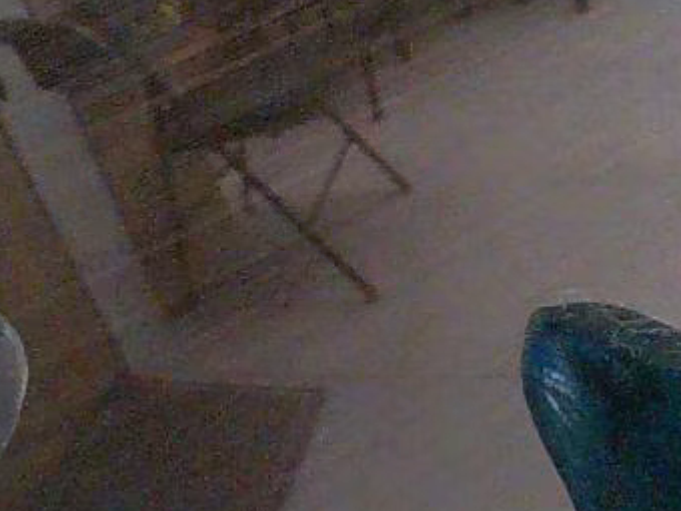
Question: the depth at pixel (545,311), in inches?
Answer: 4.4 in

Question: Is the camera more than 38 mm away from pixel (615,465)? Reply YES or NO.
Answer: YES

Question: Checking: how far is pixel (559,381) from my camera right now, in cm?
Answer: 9.9 cm

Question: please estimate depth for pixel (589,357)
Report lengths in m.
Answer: 0.092 m

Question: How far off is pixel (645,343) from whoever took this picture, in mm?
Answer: 86 mm

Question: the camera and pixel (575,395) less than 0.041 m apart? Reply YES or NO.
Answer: NO

